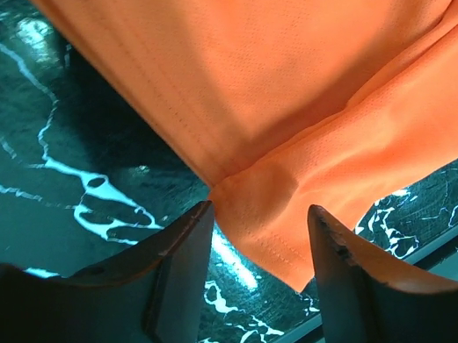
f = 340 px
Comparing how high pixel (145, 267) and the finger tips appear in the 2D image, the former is lower.
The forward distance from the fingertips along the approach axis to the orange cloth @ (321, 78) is 0.044 m.
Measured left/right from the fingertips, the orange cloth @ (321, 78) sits 0.026 m right.
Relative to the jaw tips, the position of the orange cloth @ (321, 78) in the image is higher.
